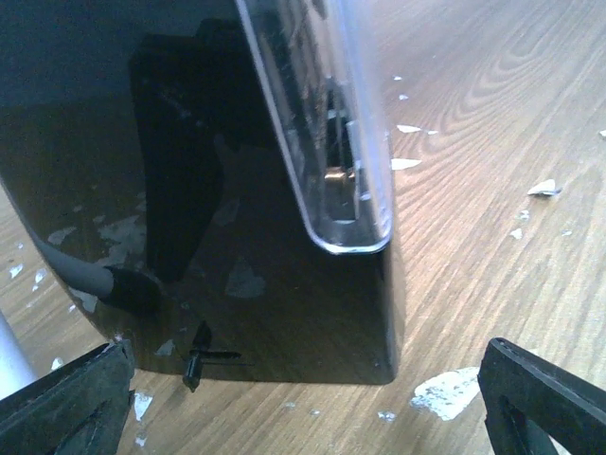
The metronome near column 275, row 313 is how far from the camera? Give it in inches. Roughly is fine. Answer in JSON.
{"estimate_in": 4}

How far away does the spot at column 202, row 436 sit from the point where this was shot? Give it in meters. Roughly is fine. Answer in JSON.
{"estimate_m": 0.12}

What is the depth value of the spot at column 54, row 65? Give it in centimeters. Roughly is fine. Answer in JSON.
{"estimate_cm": 6}

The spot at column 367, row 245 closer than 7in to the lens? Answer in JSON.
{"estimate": true}

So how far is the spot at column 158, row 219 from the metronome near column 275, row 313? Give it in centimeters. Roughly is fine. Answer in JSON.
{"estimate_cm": 4}

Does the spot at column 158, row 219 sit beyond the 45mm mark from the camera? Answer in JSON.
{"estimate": true}

